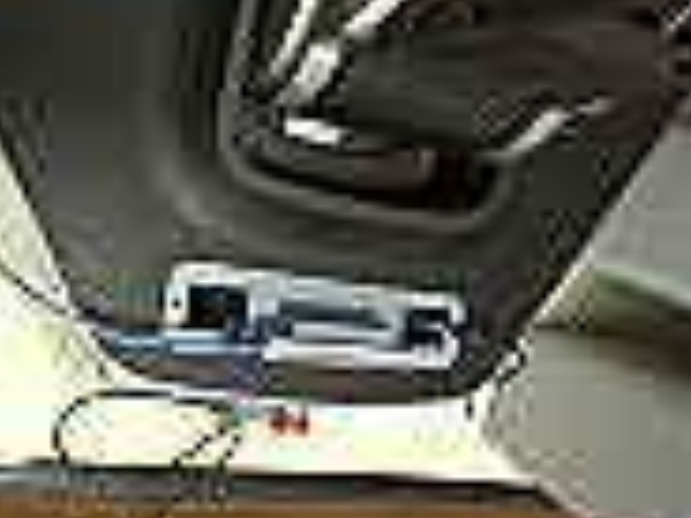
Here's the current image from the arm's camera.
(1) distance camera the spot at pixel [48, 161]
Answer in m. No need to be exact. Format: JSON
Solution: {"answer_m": 0.36}
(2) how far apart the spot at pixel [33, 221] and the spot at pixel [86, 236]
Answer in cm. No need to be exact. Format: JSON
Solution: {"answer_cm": 3}
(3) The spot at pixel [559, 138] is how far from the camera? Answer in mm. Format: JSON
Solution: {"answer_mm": 546}
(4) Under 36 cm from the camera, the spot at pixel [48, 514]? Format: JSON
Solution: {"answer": false}
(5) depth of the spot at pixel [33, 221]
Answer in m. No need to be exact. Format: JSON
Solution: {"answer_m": 0.36}
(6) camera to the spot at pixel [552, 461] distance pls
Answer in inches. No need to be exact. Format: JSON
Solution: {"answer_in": 37}
